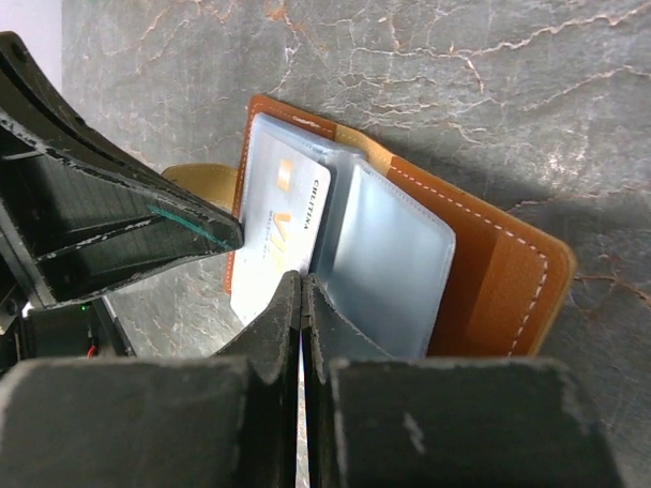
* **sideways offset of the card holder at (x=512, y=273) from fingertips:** 5 cm right
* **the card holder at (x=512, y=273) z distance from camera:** 9 cm
